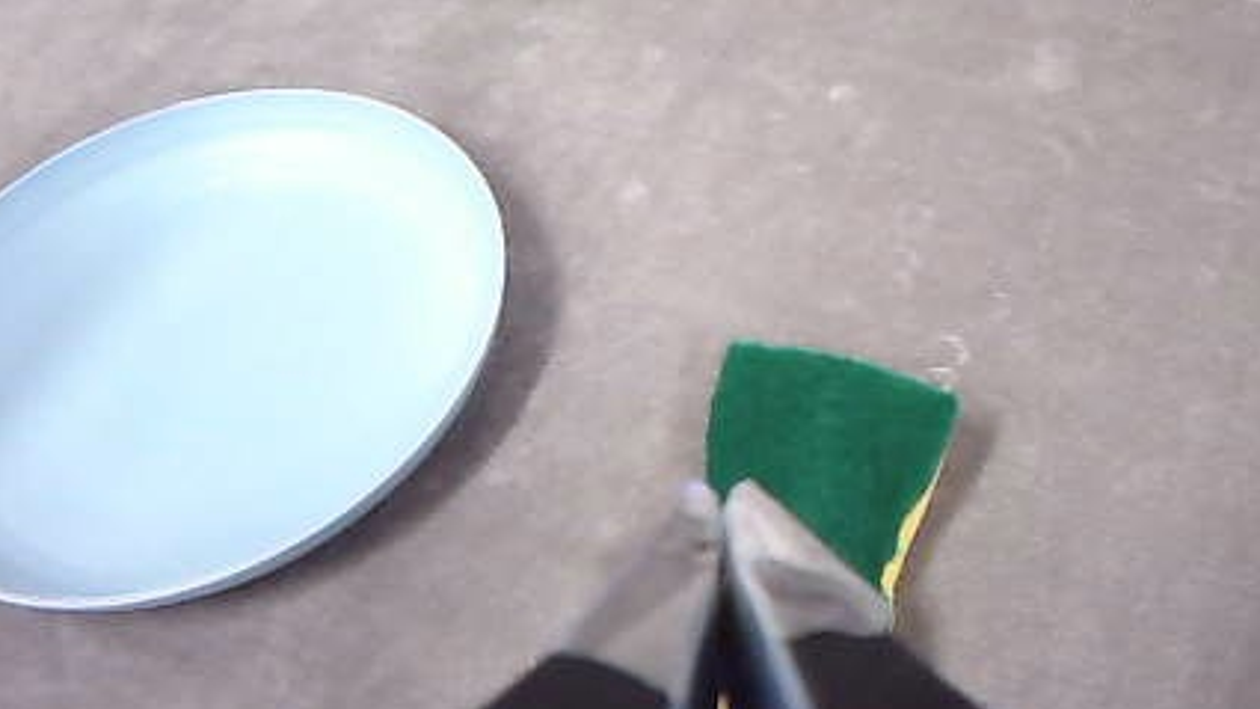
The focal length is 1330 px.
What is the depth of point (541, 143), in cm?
48.6
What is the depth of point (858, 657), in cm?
9.6
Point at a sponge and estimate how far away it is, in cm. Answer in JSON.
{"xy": [831, 443], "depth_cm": 35.1}
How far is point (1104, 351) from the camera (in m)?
0.403
